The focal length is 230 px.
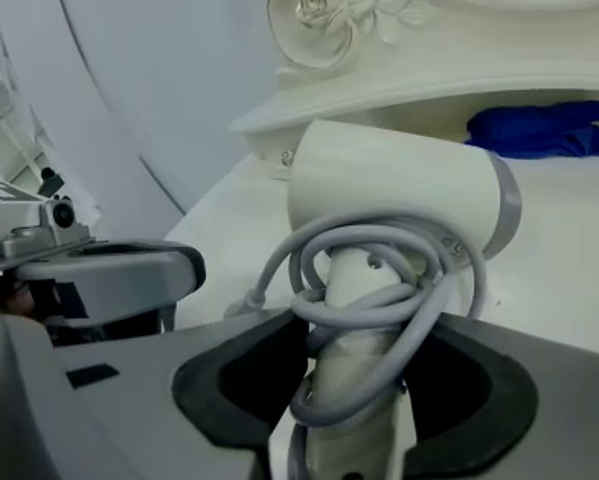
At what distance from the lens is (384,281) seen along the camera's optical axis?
0.08 metres

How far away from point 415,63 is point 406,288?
0.27m

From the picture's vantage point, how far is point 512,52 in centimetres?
12.7

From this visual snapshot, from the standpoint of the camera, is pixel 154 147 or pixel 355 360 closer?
pixel 355 360

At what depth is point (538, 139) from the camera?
134 millimetres

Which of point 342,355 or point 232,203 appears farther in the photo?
point 232,203

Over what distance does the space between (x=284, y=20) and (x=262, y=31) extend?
6.8 cm

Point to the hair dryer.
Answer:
[383, 189]

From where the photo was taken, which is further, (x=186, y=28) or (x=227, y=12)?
(x=186, y=28)

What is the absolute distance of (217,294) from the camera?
0.751 ft

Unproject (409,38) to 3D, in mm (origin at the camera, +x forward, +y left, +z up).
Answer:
(181, -116, 230)

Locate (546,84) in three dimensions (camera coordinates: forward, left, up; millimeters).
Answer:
(81, -176, 108)

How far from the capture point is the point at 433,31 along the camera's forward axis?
6.31 inches

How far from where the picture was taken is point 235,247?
0.861ft

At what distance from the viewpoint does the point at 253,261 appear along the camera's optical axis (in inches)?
9.22

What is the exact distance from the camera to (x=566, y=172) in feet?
0.38

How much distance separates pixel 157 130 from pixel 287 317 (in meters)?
0.81

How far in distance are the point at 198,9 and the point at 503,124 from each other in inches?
20.36
